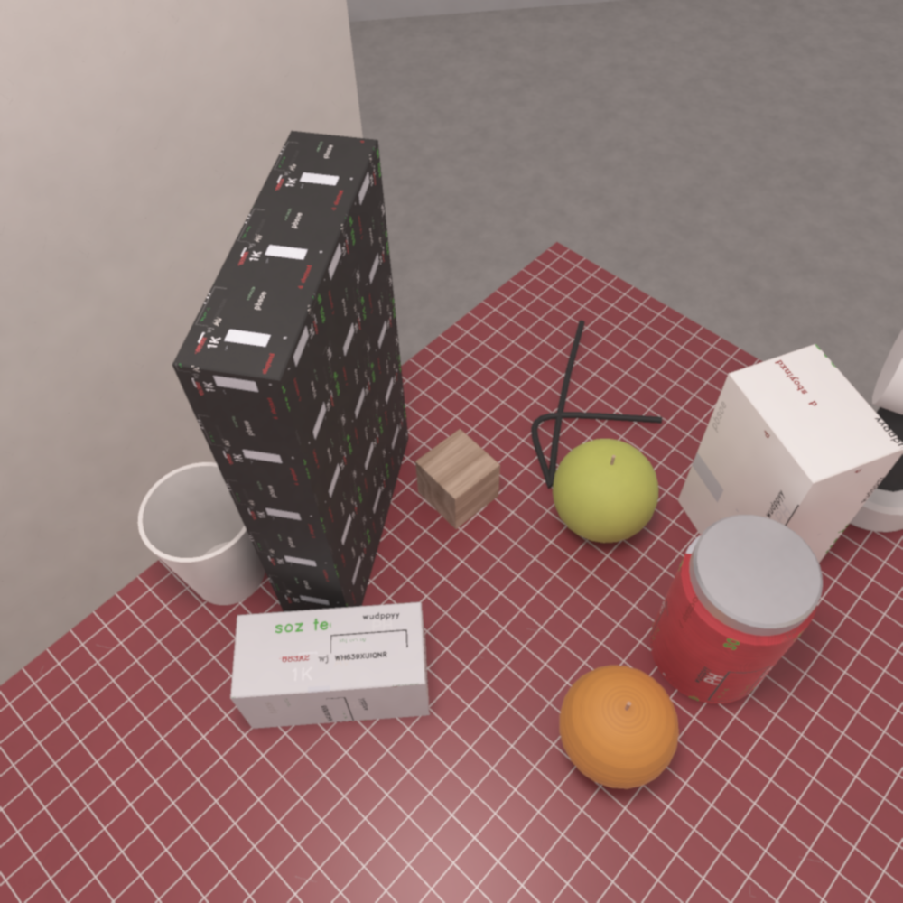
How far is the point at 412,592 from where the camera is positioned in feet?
2.14

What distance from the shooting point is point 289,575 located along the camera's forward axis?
568mm

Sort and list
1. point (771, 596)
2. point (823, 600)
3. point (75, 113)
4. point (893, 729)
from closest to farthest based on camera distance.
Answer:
point (771, 596)
point (893, 729)
point (823, 600)
point (75, 113)

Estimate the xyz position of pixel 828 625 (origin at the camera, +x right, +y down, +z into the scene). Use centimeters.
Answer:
(28.8, 13.3, 63.2)

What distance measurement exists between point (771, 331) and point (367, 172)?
1.80 m

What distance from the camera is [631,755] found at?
51.8 centimetres

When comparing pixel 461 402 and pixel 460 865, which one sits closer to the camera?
pixel 460 865

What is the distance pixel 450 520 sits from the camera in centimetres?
68.3

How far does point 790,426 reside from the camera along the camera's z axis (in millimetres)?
533

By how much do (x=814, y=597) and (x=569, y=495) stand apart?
0.20m

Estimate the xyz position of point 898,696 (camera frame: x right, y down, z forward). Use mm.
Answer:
(324, 178, 600)

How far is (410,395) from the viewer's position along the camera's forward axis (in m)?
0.77

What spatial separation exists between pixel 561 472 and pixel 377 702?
222 mm

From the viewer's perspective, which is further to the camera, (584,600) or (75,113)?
(75,113)

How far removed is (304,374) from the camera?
16.49 inches

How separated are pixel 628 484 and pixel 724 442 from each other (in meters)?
0.08

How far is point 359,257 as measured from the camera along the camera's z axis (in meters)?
0.49
